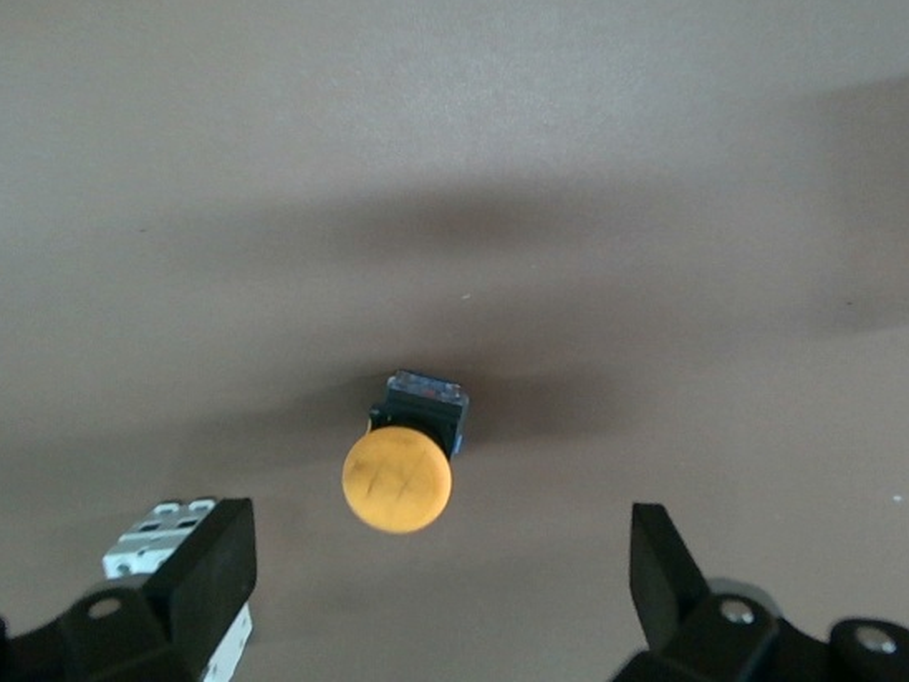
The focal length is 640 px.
Q1. How far are the tips of the gripper jaws from the button at x=398, y=479 in centimetres? Just the number.
A1. 6

